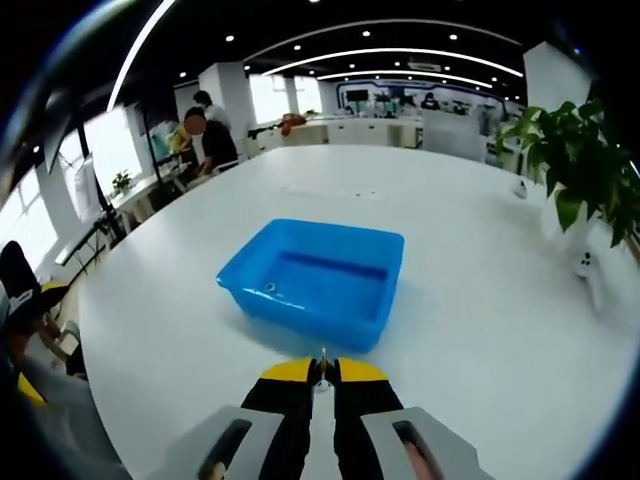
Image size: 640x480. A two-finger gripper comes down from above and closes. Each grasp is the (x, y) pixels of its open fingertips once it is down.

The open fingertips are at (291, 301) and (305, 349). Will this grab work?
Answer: Yes

